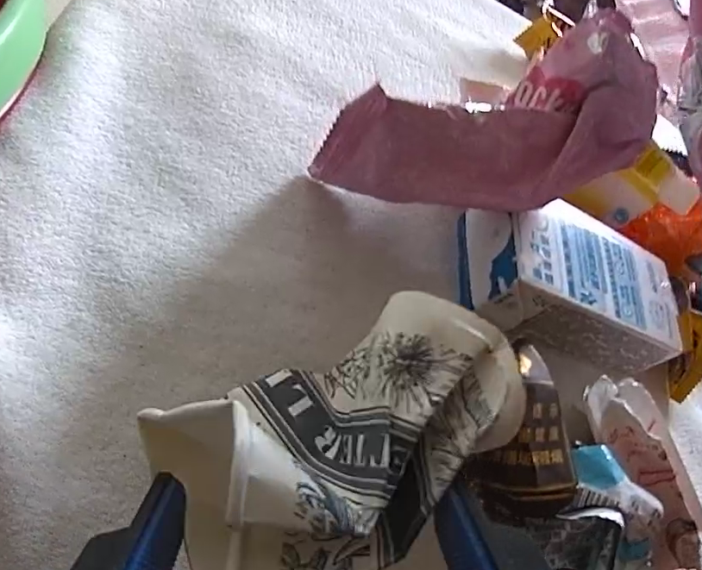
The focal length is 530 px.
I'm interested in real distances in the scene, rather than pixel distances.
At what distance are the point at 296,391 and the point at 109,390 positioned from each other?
0.064 m

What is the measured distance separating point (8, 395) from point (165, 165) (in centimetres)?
9.8

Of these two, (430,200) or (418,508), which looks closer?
(418,508)

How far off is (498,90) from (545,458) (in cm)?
16.7

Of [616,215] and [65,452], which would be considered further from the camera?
[616,215]

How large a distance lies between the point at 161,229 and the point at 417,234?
10.3cm

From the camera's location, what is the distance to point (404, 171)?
0.550 feet

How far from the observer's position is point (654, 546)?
0.568ft

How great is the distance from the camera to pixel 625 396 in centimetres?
18.7

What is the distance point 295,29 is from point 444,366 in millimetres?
205

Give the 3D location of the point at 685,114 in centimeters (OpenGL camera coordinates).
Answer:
(9.3, 5.0, -12.1)

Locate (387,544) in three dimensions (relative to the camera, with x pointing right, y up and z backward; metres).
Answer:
(0.008, -0.054, -0.103)

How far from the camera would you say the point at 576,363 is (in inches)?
8.99

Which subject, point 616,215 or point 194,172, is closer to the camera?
point 194,172

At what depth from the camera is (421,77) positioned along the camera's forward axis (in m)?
0.272

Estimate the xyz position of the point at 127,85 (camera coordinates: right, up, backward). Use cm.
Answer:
(-8.8, 8.3, -19.1)

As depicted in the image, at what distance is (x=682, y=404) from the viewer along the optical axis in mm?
261

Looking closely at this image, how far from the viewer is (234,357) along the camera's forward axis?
161 mm

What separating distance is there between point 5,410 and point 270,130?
14.4 centimetres

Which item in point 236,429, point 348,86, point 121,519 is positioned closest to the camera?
point 236,429

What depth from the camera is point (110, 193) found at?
0.168 meters

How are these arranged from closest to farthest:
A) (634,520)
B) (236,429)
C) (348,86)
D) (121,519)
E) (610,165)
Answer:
(236,429) < (121,519) < (634,520) < (610,165) < (348,86)

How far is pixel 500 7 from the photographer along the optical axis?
374 millimetres
